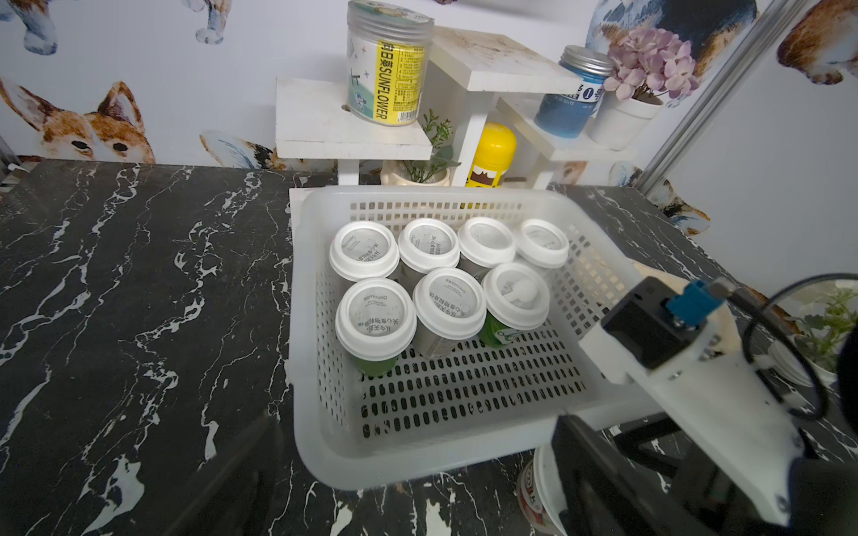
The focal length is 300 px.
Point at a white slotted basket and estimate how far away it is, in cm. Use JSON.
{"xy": [472, 406], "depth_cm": 29.8}
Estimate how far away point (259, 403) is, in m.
0.272
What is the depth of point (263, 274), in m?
0.365
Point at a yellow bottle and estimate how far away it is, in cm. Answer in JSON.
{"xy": [496, 149], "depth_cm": 42.0}
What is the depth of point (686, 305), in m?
0.156
